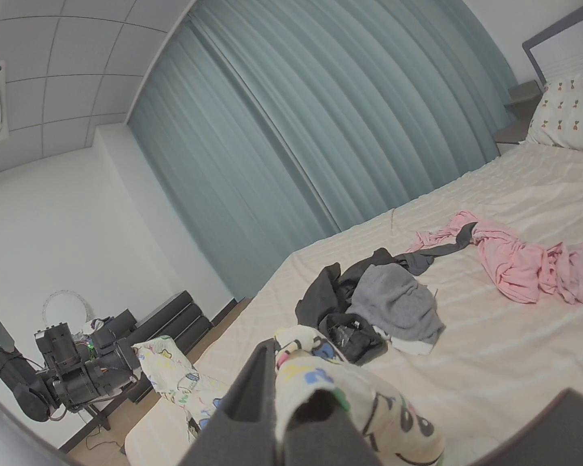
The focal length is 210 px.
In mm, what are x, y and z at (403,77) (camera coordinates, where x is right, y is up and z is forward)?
(738, 981, 1069)

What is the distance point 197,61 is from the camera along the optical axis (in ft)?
4.900

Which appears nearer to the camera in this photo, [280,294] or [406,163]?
[280,294]

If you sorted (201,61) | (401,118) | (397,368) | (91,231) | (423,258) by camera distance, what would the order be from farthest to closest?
(91,231) > (201,61) > (401,118) > (423,258) > (397,368)

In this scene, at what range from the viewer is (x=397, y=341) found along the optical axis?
0.371 metres

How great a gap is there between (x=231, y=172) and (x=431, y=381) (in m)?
1.945

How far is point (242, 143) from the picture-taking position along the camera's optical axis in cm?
168.8

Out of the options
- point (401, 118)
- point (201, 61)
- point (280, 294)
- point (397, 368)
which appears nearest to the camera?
point (397, 368)

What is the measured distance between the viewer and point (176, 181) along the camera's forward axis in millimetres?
2185

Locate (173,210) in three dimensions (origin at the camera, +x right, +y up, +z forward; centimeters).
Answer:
(-146.6, 28.7, 236.2)

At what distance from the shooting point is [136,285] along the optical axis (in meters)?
1.999

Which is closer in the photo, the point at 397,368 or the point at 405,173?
the point at 397,368

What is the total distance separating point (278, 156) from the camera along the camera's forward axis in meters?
1.617

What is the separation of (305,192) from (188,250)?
5.279 ft

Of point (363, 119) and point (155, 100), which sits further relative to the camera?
point (155, 100)

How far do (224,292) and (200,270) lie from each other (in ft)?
1.406

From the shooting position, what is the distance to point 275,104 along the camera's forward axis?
4.755 ft

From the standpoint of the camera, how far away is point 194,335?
1985 millimetres

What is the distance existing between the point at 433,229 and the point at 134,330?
2.408 m

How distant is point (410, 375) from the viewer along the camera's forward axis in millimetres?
296

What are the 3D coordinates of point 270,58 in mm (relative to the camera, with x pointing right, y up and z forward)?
(-134, 1328, 1304)

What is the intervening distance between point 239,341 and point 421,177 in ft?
4.765

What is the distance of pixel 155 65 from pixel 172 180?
1.390m
